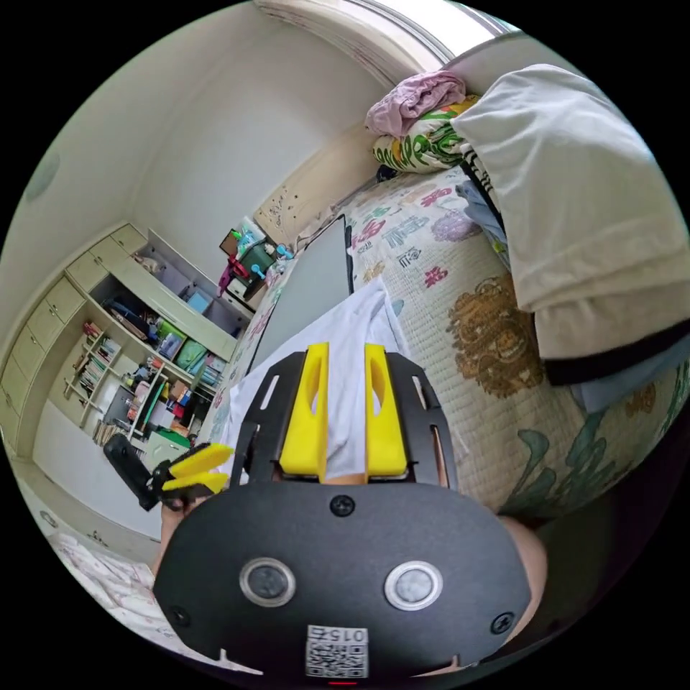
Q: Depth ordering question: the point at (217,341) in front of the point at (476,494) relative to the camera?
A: Nope.
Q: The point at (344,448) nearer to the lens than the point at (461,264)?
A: Yep.
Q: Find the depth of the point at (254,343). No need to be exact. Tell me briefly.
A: From the viewpoint of this photo, the point at (254,343) is 0.93 metres away.
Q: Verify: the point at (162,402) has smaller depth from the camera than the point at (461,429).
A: Nope.
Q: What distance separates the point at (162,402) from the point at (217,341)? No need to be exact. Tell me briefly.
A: Measured point to point, the point at (162,402) and the point at (217,341) are 1.17 metres apart.
